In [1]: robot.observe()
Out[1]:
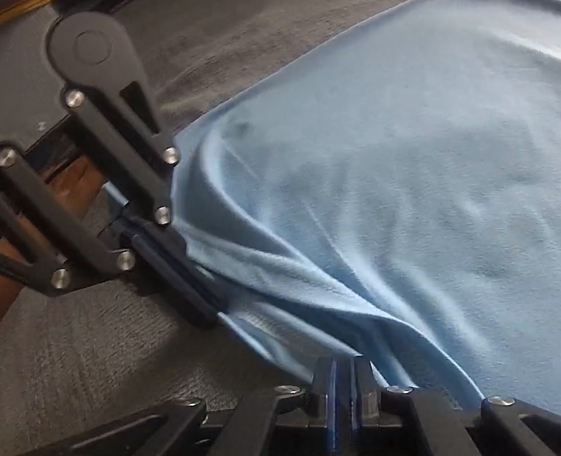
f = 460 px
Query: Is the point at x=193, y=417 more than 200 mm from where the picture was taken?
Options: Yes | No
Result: No
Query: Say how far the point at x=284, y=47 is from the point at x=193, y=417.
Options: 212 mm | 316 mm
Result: 316 mm
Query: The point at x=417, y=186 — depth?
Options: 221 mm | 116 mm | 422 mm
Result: 221 mm
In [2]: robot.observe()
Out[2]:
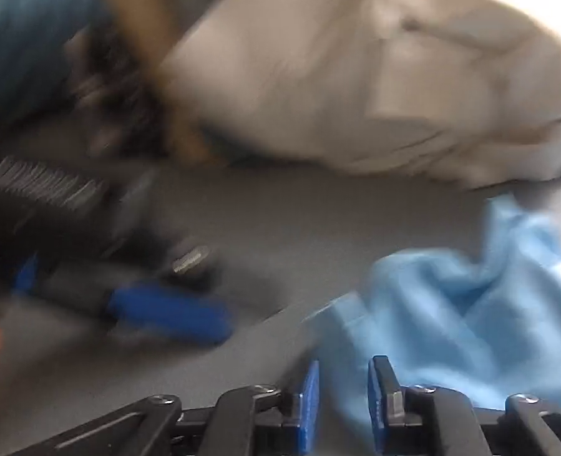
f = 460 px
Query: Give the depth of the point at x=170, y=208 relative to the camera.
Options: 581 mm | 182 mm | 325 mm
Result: 325 mm
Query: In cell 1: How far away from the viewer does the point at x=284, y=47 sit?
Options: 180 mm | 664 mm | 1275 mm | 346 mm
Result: 346 mm
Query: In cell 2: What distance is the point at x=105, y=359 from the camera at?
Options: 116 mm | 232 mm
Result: 232 mm
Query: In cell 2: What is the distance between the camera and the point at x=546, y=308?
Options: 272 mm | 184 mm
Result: 184 mm
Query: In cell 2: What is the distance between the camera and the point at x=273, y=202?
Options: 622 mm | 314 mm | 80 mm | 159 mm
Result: 314 mm
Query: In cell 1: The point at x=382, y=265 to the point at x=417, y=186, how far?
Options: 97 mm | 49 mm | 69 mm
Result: 49 mm
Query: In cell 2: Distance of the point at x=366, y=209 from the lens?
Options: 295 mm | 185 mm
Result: 295 mm
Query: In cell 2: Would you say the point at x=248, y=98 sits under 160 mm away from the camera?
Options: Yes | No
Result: No
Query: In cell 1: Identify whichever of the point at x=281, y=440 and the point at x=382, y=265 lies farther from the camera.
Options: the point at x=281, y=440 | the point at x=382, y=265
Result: the point at x=382, y=265
